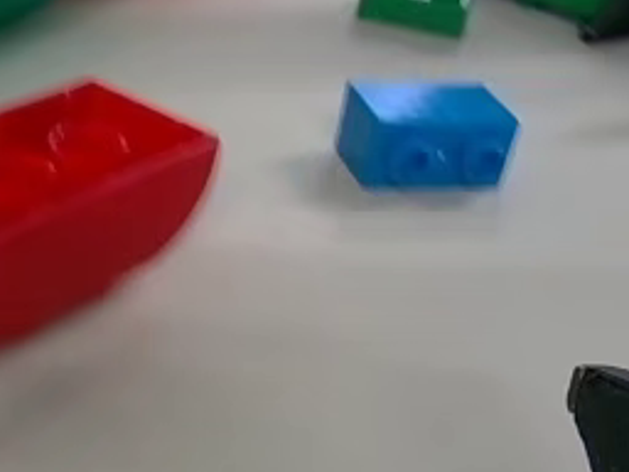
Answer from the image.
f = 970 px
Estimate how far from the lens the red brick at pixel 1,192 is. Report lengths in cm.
About 14.6 centimeters.
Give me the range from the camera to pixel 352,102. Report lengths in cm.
About 21.9 centimeters.
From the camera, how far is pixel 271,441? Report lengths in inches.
About 5.5 inches.
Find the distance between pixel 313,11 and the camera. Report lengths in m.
About 0.312 meters.
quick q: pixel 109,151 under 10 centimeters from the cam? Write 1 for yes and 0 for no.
0
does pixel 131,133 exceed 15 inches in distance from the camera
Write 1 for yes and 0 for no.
0
